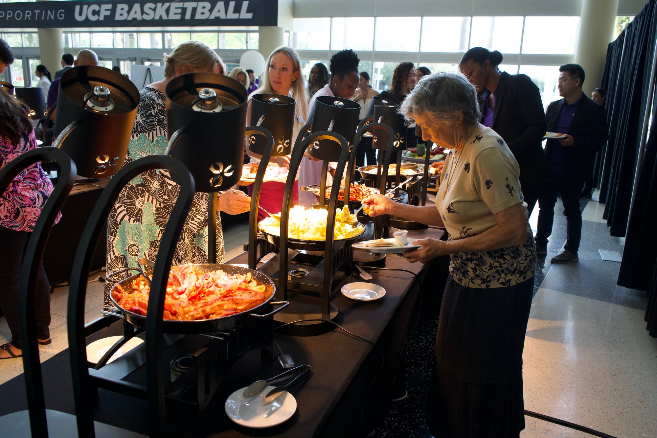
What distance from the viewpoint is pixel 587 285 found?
391cm

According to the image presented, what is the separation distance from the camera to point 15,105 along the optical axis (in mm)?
2125

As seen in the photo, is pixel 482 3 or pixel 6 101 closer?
pixel 6 101

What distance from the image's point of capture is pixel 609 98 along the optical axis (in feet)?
25.7

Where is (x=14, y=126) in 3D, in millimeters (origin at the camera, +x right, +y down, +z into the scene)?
(-1454, -429, 2102)

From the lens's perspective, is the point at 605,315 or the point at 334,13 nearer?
the point at 605,315

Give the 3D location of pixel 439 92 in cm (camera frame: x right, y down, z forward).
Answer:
(38, -43, 155)

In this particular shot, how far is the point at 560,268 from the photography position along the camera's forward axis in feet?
14.0

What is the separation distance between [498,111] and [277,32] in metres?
10.2

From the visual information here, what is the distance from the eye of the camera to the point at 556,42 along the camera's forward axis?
10633 millimetres

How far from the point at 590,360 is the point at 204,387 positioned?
104 inches

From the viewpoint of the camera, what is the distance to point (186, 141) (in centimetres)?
94

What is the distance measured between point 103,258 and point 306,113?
209 centimetres

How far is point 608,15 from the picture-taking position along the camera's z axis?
9.23 metres

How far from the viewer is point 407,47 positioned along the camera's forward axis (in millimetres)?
12094

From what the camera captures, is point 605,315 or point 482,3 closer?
point 605,315

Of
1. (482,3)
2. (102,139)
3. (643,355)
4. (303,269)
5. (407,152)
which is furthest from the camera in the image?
(482,3)

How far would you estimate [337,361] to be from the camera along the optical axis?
1.29 meters

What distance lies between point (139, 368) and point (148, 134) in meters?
1.03

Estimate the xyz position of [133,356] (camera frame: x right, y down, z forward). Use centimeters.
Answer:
(-47, 33, 109)

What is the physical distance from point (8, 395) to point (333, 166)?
10.3 ft

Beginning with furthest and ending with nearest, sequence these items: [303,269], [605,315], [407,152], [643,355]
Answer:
[407,152] > [605,315] > [643,355] > [303,269]

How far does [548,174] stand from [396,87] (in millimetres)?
2105
